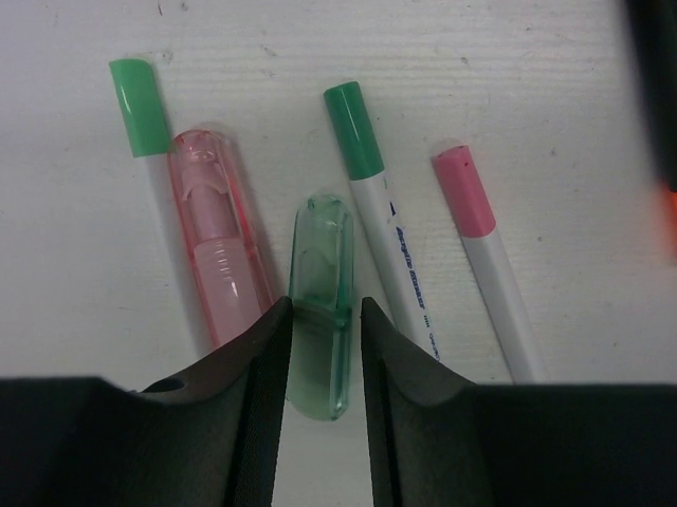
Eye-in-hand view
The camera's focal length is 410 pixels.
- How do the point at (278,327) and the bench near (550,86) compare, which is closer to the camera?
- the point at (278,327)
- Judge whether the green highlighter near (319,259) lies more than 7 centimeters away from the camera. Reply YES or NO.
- YES
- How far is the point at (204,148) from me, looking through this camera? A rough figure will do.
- roughly 14 centimeters
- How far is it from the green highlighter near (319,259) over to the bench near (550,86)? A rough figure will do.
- roughly 10 centimeters
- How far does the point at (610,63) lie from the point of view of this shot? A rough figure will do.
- roughly 13 centimeters
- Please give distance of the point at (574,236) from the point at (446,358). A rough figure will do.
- roughly 7 centimeters
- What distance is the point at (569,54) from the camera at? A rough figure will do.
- roughly 13 centimeters
